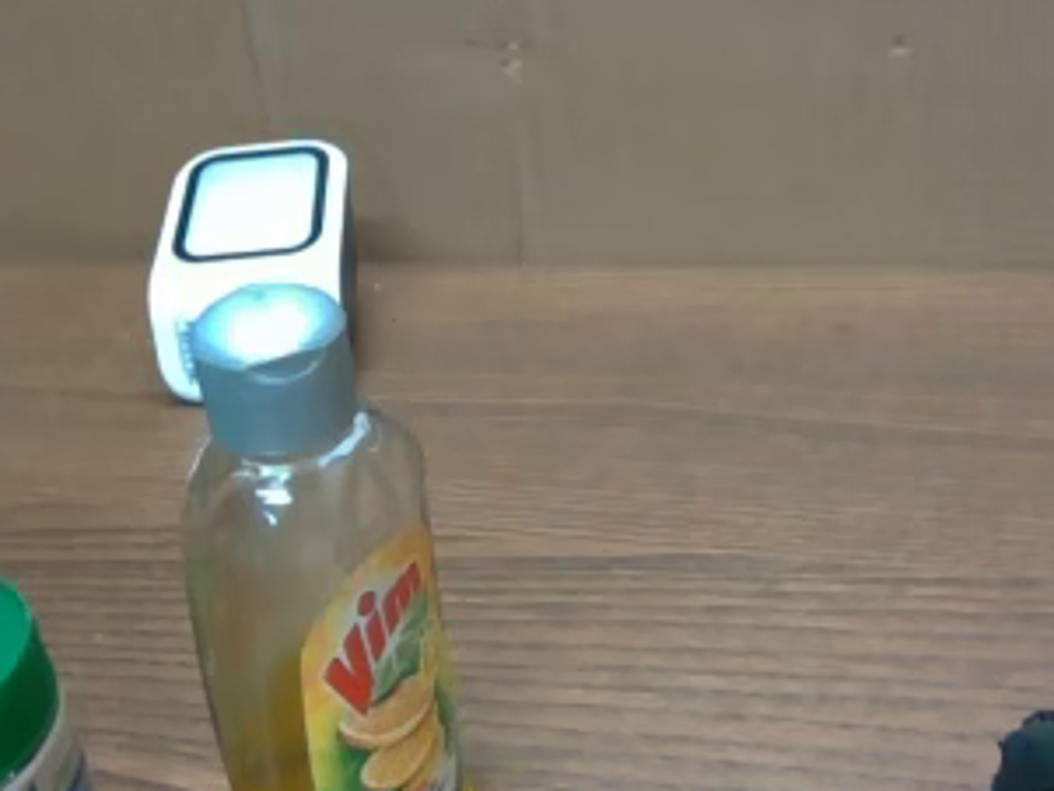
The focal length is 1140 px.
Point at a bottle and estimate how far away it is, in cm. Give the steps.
Position in the image: (330, 673)
Edges: (199, 641), (438, 605)
Size in the image = √((438 - 199)² + (641 - 605)²) = 242 px
Real size ≈ 5.1 cm
Depth = focal length × real size / size in the image = 1140 × 5.1 / 242 = 24.0 cm
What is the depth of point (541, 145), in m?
0.61
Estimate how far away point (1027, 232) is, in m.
0.56
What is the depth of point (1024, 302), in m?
0.54
